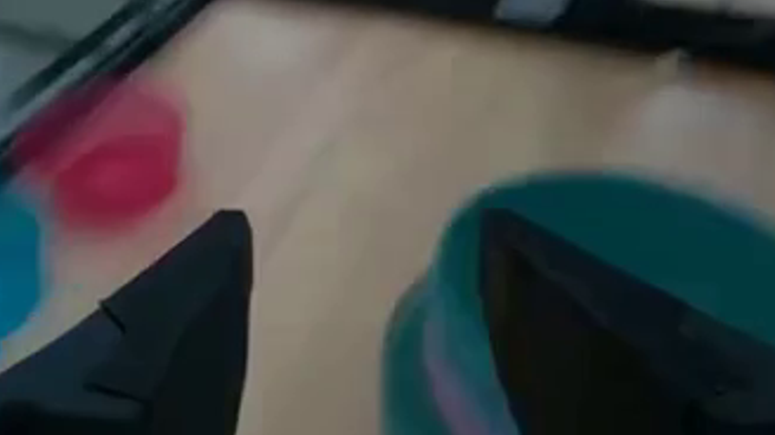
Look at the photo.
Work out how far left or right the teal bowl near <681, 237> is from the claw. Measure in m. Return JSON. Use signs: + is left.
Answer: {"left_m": -0.144}
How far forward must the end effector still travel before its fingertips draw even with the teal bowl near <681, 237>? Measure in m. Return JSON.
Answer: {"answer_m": 0.182}
